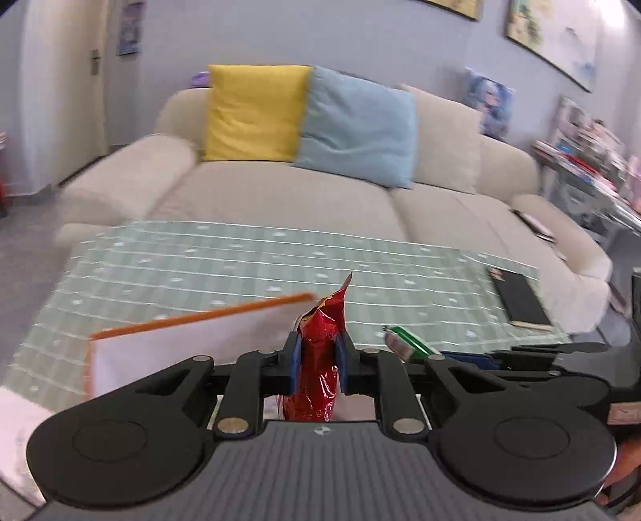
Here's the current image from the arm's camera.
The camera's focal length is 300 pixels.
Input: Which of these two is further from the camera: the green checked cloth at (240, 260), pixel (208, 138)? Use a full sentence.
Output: Depth comparison of the green checked cloth at (240, 260) and pixel (208, 138): the farther is pixel (208, 138).
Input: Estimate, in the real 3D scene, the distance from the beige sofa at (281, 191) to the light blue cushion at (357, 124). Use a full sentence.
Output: The 3D distance between the beige sofa at (281, 191) and the light blue cushion at (357, 124) comes to 15.2 in.
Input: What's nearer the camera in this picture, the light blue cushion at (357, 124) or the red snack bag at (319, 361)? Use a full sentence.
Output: Of the two, the light blue cushion at (357, 124) and the red snack bag at (319, 361), the one nearest the camera is the red snack bag.
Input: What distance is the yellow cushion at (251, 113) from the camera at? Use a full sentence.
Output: The distance from the camera to the yellow cushion at (251, 113) is 38.3 in.
